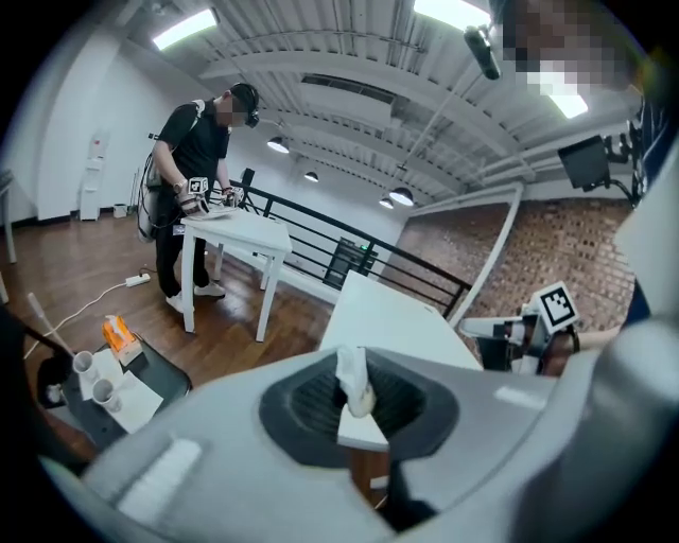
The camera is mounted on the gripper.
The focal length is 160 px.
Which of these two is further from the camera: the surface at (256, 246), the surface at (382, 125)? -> The surface at (382, 125)
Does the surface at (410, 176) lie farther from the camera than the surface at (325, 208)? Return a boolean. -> False
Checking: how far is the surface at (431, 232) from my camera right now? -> 377 cm
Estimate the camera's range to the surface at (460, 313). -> 173 cm
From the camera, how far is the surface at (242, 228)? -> 78 cm
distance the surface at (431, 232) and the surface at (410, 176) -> 169 cm
